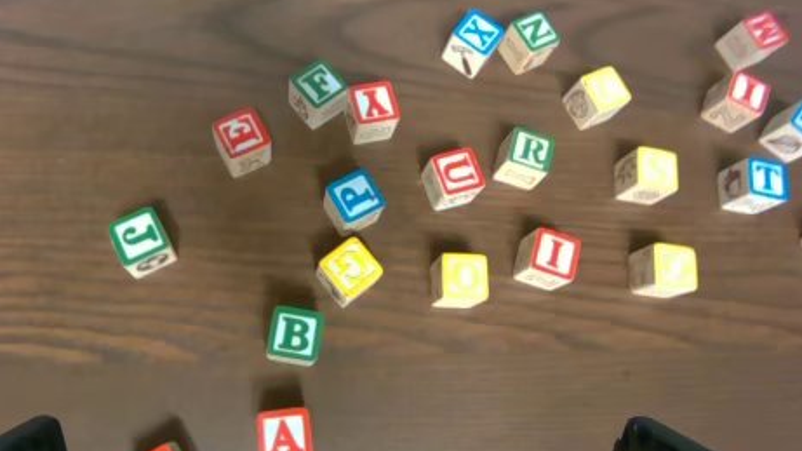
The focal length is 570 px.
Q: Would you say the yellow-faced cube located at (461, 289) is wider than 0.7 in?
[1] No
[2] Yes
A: 2
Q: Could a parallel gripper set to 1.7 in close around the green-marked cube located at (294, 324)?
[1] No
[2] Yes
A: 2
